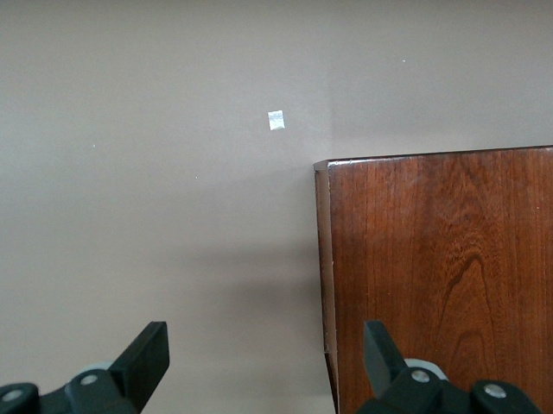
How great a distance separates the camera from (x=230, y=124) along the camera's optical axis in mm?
556

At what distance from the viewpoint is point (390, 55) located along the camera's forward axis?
0.54 m

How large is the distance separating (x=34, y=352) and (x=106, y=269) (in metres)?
0.21

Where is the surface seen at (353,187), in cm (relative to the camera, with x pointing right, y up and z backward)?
(7.9, 2.5, -35.5)

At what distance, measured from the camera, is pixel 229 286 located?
586mm

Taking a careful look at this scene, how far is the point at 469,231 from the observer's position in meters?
0.36

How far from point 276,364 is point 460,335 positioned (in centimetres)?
33.8

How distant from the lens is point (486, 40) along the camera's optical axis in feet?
1.75

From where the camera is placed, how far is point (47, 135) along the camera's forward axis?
564mm

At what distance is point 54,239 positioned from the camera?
0.58 m

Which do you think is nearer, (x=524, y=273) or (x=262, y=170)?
(x=524, y=273)

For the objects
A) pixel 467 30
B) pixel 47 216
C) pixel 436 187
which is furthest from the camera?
pixel 47 216

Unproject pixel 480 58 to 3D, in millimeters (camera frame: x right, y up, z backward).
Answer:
(326, 247, -537)

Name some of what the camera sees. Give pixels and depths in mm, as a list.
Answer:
- box (440, 276): 366 mm

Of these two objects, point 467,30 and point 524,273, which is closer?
point 524,273

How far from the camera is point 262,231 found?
575 millimetres

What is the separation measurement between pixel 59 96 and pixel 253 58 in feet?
1.09

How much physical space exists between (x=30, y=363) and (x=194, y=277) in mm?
350
